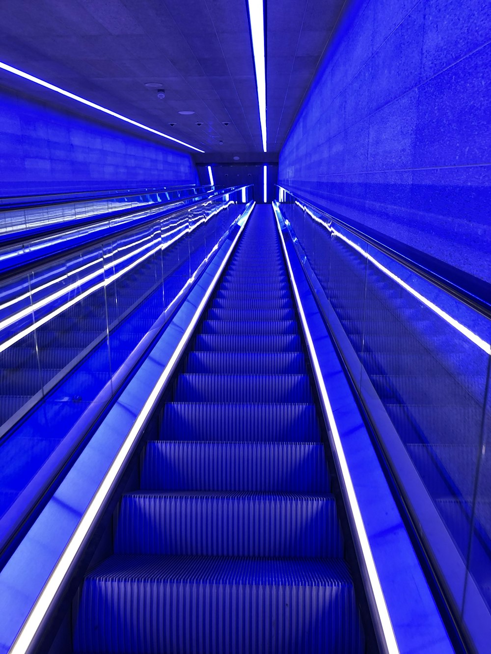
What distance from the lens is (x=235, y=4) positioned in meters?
6.57

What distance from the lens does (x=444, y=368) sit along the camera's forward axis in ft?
6.15

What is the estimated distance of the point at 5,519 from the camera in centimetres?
201

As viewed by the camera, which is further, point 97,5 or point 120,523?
point 97,5

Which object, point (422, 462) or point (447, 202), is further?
point (447, 202)

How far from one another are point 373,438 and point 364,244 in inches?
51.7

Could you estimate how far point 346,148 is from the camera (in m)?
7.28

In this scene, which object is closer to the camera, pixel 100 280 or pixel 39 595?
pixel 39 595

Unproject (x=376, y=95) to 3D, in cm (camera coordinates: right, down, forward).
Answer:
(141, -249, 537)

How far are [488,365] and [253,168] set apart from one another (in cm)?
3879

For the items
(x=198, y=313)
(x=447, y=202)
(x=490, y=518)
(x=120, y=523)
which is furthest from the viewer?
(x=198, y=313)

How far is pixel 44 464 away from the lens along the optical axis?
2.39m

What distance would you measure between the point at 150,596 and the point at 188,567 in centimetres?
26

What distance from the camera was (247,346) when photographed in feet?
17.1

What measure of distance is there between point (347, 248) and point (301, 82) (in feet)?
31.2

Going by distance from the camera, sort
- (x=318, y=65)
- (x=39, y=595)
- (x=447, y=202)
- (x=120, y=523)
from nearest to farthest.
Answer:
1. (x=39, y=595)
2. (x=120, y=523)
3. (x=447, y=202)
4. (x=318, y=65)

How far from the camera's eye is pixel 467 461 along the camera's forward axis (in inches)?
64.1

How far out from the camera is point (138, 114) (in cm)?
1605

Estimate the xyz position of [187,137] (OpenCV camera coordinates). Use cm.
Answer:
(-275, -906, 2381)

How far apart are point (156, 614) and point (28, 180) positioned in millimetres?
12412

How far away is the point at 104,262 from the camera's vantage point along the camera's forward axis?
11.2 ft

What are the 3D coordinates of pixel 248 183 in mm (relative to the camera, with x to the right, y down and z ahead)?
(252, -11350, 39406)

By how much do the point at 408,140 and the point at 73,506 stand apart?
12.3 feet
